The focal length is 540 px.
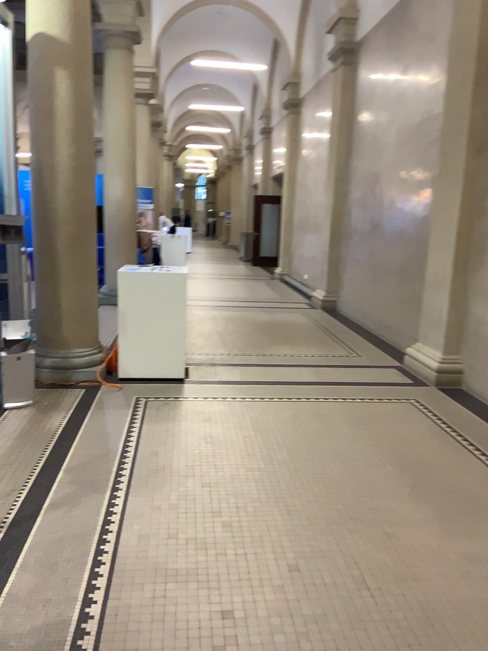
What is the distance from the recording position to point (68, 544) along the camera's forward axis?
2.45 m

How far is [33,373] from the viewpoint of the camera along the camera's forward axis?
171 inches

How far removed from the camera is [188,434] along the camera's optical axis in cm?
376

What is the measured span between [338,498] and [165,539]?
99 centimetres

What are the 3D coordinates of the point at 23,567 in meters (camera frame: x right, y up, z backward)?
(-0.93, -1.05, -2.28)

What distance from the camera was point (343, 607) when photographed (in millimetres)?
2129

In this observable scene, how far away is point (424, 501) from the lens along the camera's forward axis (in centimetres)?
298

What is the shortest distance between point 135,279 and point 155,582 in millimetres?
2920

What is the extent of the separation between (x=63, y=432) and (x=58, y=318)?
1.34m

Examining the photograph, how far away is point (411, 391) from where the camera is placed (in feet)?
15.9

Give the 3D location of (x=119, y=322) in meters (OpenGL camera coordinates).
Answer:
(-1.11, -0.04, -4.82)

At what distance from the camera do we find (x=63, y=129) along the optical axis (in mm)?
4453

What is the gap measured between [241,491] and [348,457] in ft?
2.79

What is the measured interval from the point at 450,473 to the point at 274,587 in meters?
1.59

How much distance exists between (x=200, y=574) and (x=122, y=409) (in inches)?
81.2

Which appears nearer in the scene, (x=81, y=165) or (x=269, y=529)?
(x=269, y=529)

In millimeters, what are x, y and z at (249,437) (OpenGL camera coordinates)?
(42, -830, -3758)

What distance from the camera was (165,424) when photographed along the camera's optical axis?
3918mm

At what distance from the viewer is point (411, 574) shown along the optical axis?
7.70ft
